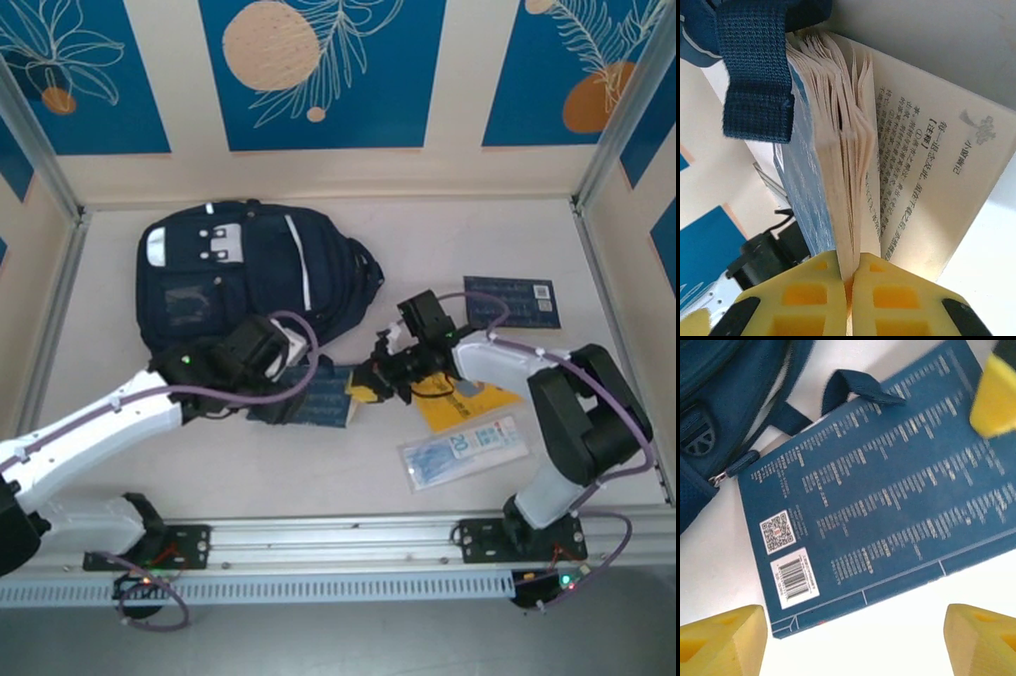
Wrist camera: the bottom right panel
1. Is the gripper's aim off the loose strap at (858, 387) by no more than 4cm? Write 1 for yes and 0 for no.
0
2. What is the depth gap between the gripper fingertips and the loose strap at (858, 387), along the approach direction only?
Approx. 122mm.
